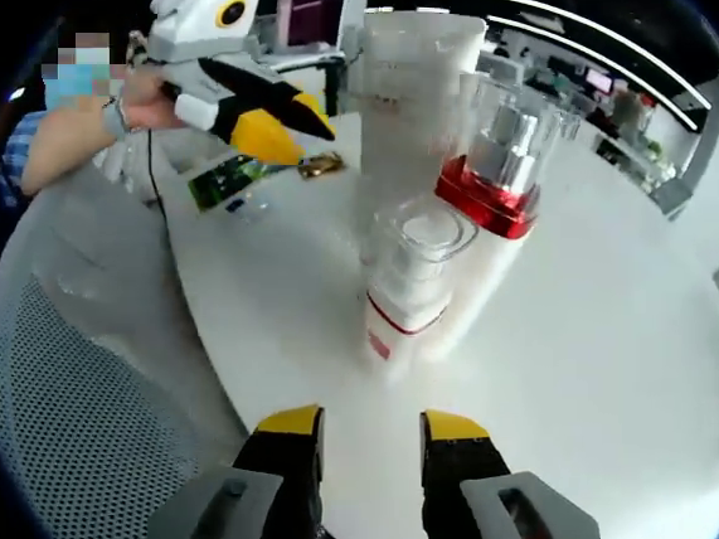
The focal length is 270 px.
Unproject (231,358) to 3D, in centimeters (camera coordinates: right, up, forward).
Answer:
(-9.5, -6.3, 17.1)

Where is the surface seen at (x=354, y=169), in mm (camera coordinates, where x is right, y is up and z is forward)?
(-8, 132, 335)

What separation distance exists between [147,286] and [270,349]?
0.16 metres

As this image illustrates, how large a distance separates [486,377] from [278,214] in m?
0.25

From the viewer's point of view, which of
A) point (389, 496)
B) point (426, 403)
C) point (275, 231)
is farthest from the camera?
point (275, 231)

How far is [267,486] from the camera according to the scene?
0.160ft

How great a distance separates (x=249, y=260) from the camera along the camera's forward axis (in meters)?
0.23

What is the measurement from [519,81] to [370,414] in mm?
2032

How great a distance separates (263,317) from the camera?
0.19 meters

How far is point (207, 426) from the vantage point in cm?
14.1

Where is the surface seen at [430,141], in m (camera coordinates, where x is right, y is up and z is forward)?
(0.028, 0.053, 0.099)

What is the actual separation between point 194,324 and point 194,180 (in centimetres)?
25.5

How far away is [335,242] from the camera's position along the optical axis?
24.6cm

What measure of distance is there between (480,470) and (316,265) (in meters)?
0.20

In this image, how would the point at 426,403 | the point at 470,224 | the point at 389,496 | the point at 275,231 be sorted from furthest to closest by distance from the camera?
the point at 275,231
the point at 426,403
the point at 389,496
the point at 470,224

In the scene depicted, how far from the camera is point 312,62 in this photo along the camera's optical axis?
0.45 meters

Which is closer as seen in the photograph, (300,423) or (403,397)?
(300,423)

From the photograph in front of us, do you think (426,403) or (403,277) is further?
(426,403)

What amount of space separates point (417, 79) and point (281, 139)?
93 mm

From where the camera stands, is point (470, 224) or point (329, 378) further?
point (329, 378)

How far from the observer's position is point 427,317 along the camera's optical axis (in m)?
0.10

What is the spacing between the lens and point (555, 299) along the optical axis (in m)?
0.21

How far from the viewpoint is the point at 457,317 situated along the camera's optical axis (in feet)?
0.41
